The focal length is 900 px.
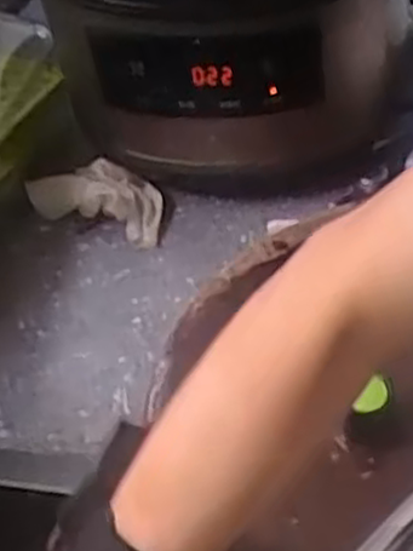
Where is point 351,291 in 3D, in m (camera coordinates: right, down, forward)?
(0.056, 0.006, 0.340)

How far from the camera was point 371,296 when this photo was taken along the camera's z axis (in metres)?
0.34

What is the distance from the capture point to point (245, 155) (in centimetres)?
67.7

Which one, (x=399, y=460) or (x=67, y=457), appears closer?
(x=399, y=460)

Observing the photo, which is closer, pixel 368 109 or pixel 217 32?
pixel 217 32

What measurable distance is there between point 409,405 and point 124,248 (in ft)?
0.95

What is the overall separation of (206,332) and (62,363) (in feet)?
0.38

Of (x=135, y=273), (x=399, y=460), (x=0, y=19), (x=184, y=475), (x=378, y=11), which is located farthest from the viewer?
(x=0, y=19)

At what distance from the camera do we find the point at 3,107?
2.350ft

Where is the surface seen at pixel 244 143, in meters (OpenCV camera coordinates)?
(0.028, -0.098, 0.666)

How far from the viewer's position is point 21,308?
68.1 centimetres

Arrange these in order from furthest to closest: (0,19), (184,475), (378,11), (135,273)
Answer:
1. (0,19)
2. (135,273)
3. (378,11)
4. (184,475)

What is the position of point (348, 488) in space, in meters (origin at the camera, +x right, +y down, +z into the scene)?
(0.079, 0.118, 0.496)

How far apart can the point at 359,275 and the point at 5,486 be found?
331 millimetres

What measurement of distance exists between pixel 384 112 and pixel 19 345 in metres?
0.33

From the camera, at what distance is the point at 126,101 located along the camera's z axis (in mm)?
647

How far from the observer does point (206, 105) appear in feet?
2.08

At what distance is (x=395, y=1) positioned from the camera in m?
0.65

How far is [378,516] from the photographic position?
48.6cm

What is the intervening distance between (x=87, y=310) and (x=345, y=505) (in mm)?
266

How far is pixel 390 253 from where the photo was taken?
0.34 meters

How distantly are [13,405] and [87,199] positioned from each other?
18.3 centimetres

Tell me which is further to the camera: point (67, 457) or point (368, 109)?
point (368, 109)
